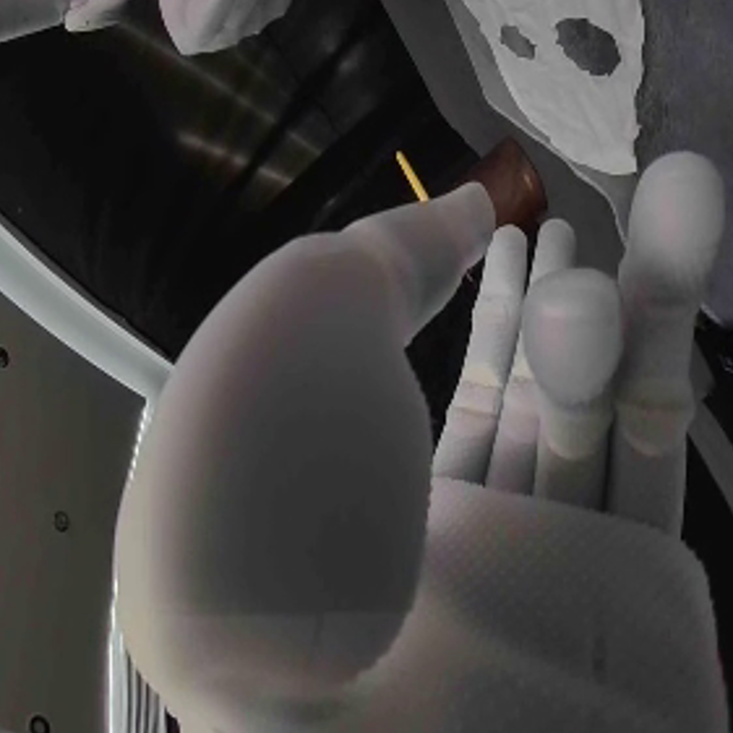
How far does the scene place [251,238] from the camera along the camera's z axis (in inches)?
53.49

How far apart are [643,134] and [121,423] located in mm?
1932

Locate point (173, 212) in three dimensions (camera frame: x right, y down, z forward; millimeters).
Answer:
(-755, -452, 1196)

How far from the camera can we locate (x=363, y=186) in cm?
115.9

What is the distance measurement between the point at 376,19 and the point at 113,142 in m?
0.966

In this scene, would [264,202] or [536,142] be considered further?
[264,202]

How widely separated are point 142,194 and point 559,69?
4.655 ft

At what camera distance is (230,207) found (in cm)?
125.0

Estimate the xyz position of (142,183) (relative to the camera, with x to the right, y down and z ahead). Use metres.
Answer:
(-0.855, -0.518, 1.102)

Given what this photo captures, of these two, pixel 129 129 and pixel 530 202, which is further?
pixel 129 129

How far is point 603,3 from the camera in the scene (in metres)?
0.090

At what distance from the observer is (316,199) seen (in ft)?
4.030

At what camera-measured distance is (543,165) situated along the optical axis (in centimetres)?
30.4

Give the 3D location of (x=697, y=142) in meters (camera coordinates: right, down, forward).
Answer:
(0.130, -0.068, 0.086)

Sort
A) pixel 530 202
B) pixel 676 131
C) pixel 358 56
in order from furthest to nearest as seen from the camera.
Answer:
pixel 358 56, pixel 530 202, pixel 676 131

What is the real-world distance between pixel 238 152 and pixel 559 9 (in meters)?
1.225

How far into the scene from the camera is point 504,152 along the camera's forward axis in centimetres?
34.3

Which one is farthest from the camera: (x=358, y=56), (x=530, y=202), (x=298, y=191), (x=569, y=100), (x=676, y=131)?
(x=298, y=191)

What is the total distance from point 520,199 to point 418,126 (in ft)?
2.725

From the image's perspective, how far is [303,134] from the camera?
3.573 feet

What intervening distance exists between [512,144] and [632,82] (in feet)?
0.854

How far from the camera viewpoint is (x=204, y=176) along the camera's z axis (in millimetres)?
1146

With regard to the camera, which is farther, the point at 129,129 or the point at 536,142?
the point at 129,129
